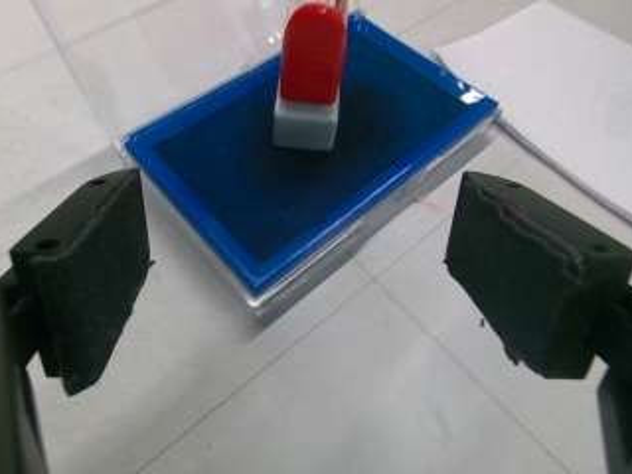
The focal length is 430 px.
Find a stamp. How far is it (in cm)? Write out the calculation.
Pixel: (311, 76)
Endpoints: (281, 70), (340, 77)
Apparent span = sqrt((340 - 281)**2 + (77 - 70)**2) = 59 px
Real span ~ 1.9 cm
Distance = focal length * real span / apparent span = 430 * 1.9 / 59 = 13.8 cm
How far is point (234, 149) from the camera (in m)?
0.166
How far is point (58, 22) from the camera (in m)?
0.229
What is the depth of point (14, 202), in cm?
16.8
